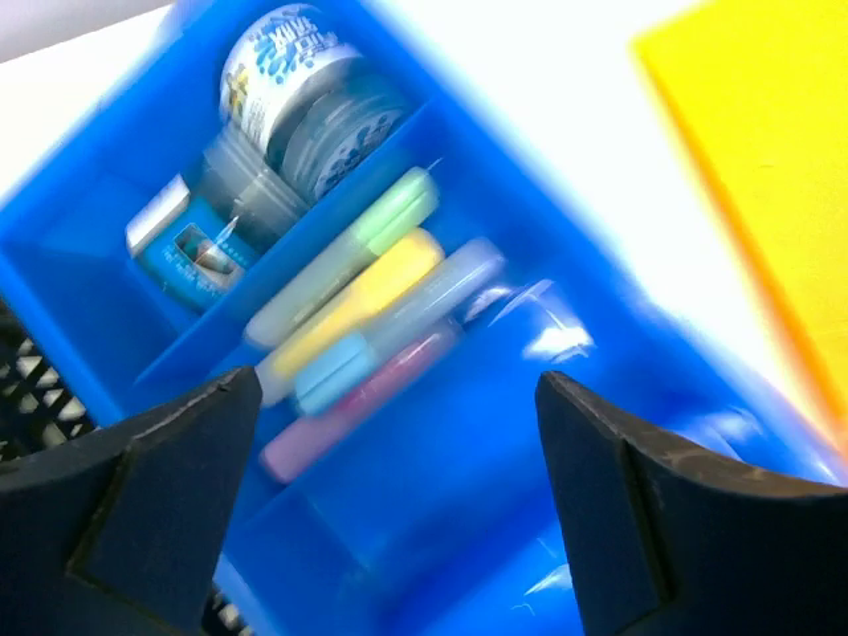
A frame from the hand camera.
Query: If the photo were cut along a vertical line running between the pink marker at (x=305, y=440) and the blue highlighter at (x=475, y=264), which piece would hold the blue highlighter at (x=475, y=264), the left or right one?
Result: right
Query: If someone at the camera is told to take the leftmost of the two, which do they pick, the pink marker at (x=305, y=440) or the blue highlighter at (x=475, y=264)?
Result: the pink marker
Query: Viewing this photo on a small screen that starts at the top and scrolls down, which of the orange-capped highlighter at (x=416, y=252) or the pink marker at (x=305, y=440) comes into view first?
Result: the orange-capped highlighter
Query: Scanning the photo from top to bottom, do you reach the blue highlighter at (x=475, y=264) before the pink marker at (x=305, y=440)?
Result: yes
